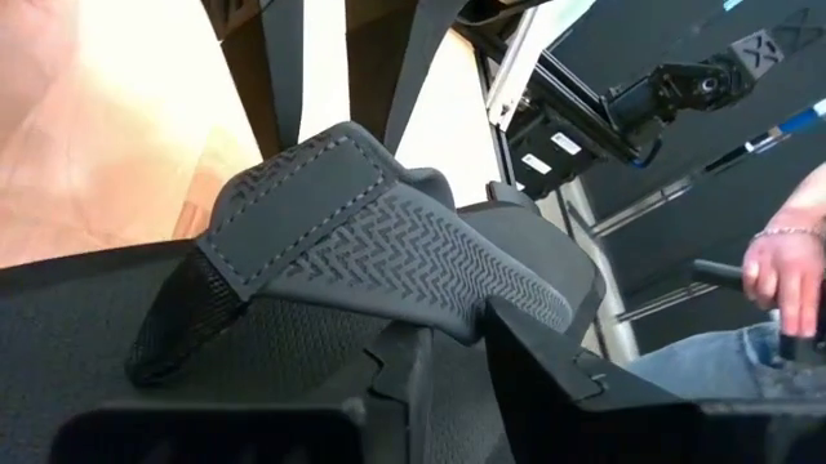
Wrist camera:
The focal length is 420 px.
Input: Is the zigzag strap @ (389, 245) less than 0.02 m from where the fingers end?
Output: no
